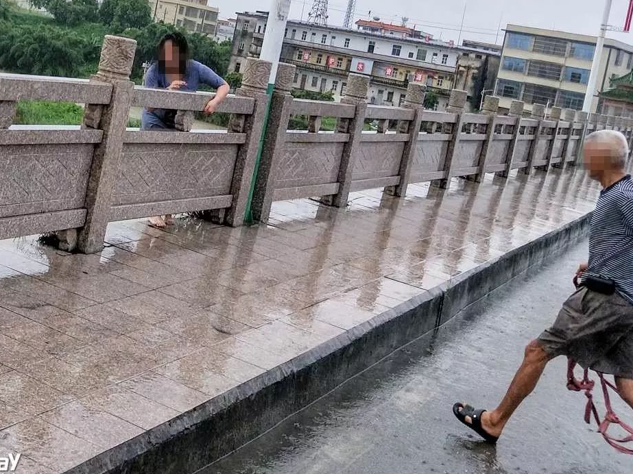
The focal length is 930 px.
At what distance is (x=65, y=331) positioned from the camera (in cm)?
471

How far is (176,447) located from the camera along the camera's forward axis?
3.94 m

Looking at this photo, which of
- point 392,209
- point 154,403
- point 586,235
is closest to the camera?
point 154,403

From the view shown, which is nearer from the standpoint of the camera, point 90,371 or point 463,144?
point 90,371

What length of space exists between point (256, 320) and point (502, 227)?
669 cm

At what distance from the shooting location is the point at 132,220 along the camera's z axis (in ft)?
25.4

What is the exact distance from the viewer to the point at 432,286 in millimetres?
7528

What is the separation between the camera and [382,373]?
6.22m

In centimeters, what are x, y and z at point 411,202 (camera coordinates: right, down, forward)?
(128, -47, 1245)

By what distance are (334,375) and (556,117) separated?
18.5 meters

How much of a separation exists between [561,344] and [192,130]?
149 inches

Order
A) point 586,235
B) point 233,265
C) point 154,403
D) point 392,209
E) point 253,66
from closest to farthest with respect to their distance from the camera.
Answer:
point 154,403, point 233,265, point 253,66, point 392,209, point 586,235

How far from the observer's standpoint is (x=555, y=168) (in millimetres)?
23362

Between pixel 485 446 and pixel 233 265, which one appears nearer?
pixel 485 446

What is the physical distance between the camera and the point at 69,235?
6378 millimetres

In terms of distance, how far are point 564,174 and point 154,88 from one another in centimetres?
1678

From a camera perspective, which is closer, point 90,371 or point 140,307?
point 90,371

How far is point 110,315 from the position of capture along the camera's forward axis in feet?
16.8

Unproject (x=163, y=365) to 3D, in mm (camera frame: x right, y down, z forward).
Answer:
(-747, 628, 4529)

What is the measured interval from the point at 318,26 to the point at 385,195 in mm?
67383

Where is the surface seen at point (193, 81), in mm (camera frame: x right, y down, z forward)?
(-1045, -1323, 7874)

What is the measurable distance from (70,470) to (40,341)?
135 cm

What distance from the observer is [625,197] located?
15.4 ft
